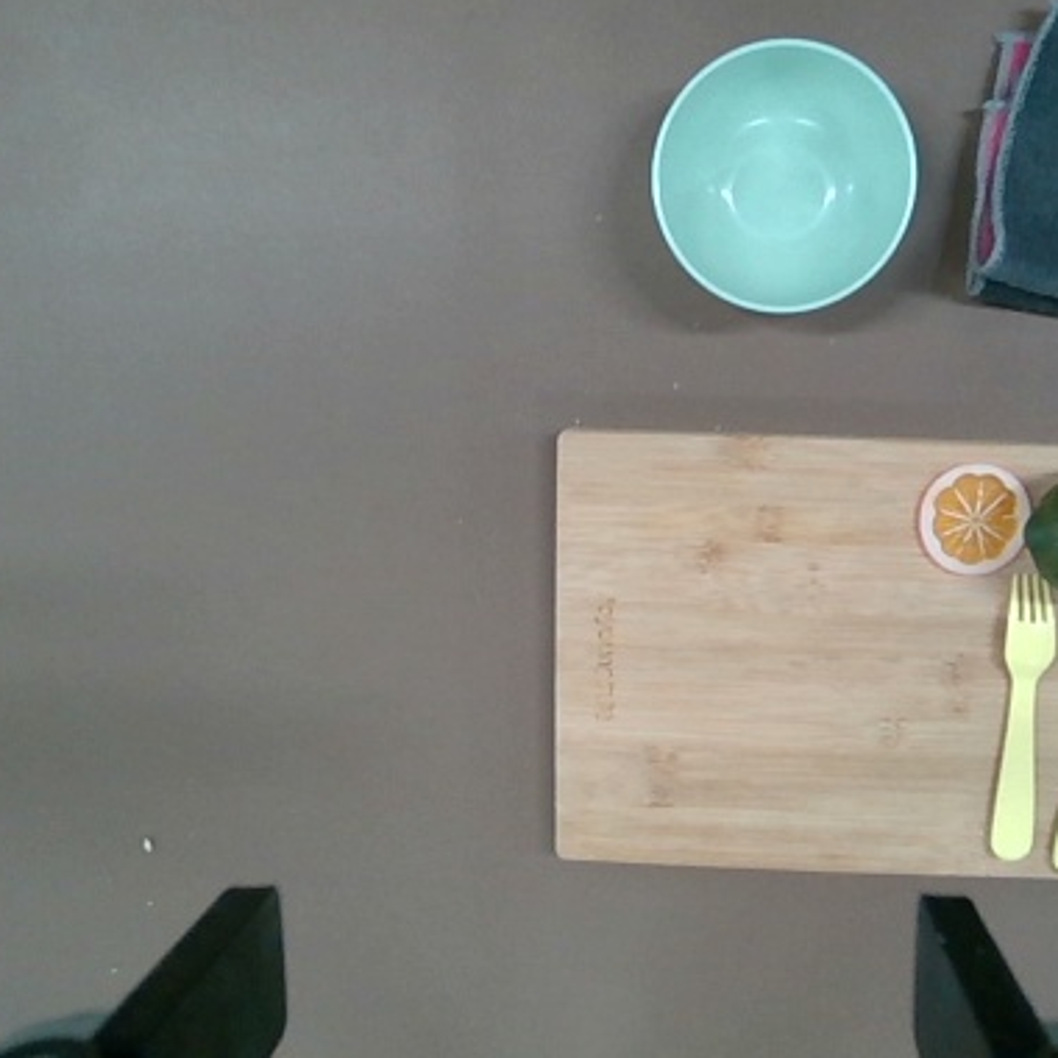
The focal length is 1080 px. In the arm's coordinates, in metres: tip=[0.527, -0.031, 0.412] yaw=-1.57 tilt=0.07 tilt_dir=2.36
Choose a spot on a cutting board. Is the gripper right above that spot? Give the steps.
Cutting board: at (780, 689)
Where the gripper would land: (687, 518)
Gap right in the picture ≈ 0.048 m
Gap up in the picture ≈ -0.092 m
Picture right, in the arm's axes = (cos(yaw), sin(yaw)) = (cos(-1.57), sin(-1.57)) = (0.001, -1.000)
Picture up, in the arm's axes = (-sin(yaw), cos(yaw)) = (1.000, 0.001)
Move = gap right × picture right + gap up × picture up = 0.048 × (0.001, -1.000) + (-0.092) × (1.000, 0.001) = (-0.092, -0.048) m
Goal = tip + move = (0.527, -0.031) + (-0.092, -0.048) = (0.435, -0.079) m
Length of the move = √((-0.092)² + (-0.048)²) = 0.104 m
Lined up (within 0.02 m)? 0.104 ≥ 0.02, so no
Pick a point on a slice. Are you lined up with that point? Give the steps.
Slice: at (973, 510)
Where the gripper would land: (687, 518)
Gap right in the picture ≈ 0.145 m
Gap up in the picture ≈ 0.003 m
Picture right, in the arm's axes = (cos(yaw), sin(yaw)) = (cos(-1.57), sin(-1.57)) = (0.001, -1.000)
Picture up, in the arm's axes = (-sin(yaw), cos(yaw)) = (1.000, 0.001)
Move = gap right × picture right + gap up × picture up = 0.145 × (0.001, -1.000) + 0.003 × (1.000, 0.001) = (0.003, -0.145) m
Goal = tip + move = (0.527, -0.031) + (0.003, -0.145) = (0.530, -0.176) m
Length of the move = √(0.003² + (-0.145)²) = 0.145 m
Lined up (within 0.02 m)? 0.145 ≥ 0.02, so no
